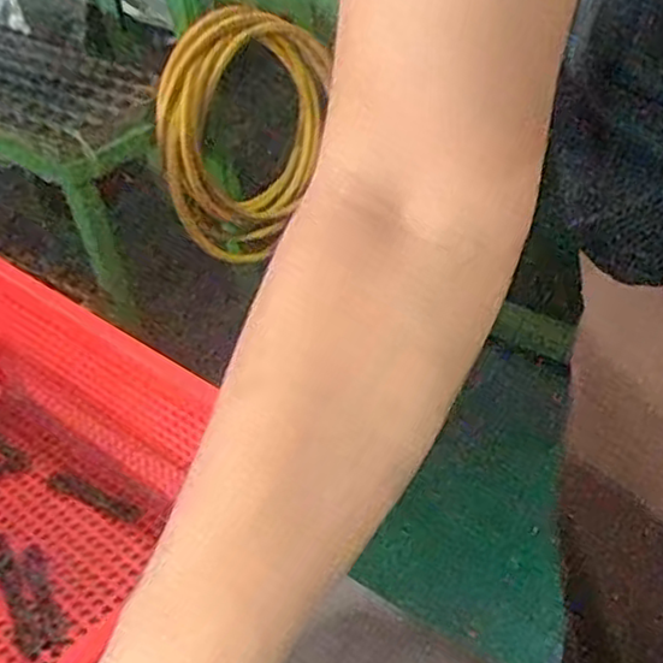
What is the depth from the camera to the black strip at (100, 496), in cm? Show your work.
Edge pixels: (51, 476), (138, 519)
Physical span across the view ≈ 5.9 cm
Apparent span = √((138 − 51)² + (519 − 476)²) = 97 px
Focal length ≈ 810 px
Distance = focal length × physical span / apparent span = 810 × 5.9 / 97 = 49.3 cm
